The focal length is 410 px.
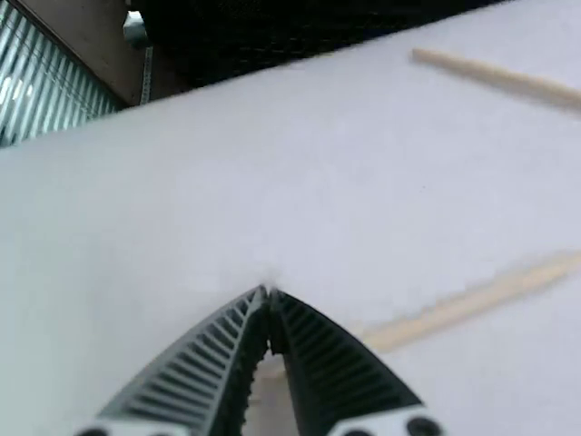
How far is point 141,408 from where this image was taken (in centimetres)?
8.5

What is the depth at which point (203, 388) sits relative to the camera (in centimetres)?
9.1

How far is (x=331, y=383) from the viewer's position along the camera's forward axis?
3.69 inches

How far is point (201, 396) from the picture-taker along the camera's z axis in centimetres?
8.9

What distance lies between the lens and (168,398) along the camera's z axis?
8.8cm

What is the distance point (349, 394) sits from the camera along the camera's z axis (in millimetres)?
90

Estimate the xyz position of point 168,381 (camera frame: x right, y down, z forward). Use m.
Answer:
(-0.025, 0.037, 0.092)

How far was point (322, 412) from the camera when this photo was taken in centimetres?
8.7

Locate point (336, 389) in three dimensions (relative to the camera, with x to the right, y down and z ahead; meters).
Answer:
(0.012, 0.039, 0.092)

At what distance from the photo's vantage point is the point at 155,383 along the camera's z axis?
0.300ft

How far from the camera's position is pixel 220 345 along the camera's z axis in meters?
0.104

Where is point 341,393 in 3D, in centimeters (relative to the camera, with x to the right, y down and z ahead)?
(1.3, 3.9, 9.1)
